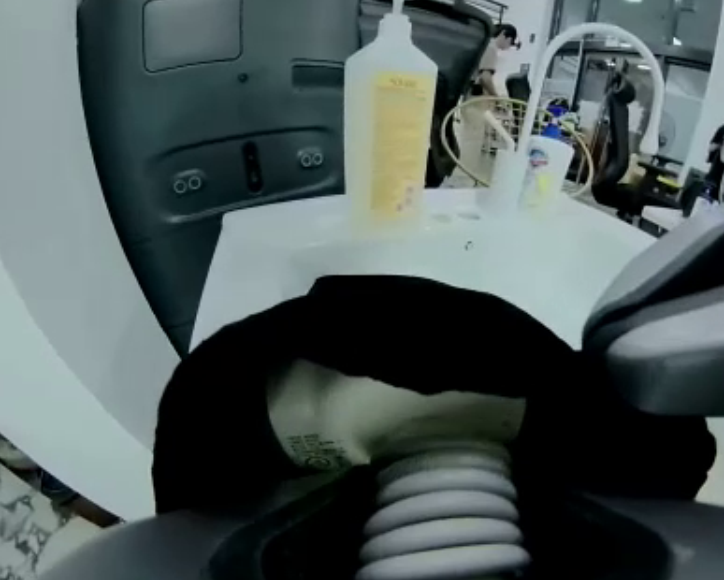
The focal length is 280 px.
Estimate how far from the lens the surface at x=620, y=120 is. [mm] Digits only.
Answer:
1059
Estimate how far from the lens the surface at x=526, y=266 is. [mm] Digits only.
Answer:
413
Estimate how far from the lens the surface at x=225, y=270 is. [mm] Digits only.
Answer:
297
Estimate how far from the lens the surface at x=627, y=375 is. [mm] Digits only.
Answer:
46
